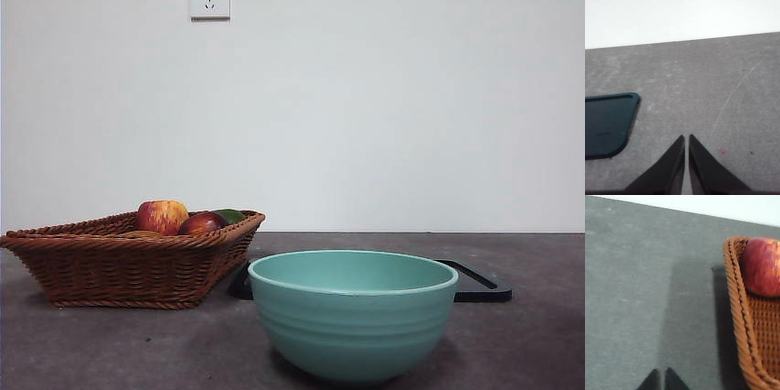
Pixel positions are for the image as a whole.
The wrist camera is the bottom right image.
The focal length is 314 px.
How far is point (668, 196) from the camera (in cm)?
68.8
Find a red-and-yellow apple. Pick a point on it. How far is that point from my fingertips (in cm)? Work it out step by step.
Where the fingertips would meet: at (665, 378), depth ≈ 12.3 cm
Red-and-yellow apple: at (769, 266), depth ≈ 36.8 cm
Forward = object depth - fingertip depth = 36.8 - 12.3 = 24.5 cm
Right of the fingertips ≈ 12.3 cm
Down from the fingertips ≈ -7.1 cm
Straight-line distance = sqrt(forward^2 + right^2 + down^2) = sqrt(24.5^2 + 12.3^2 + (-7.1)^2) = 28.3 cm
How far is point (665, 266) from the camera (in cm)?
46.3
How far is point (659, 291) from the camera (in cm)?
40.2
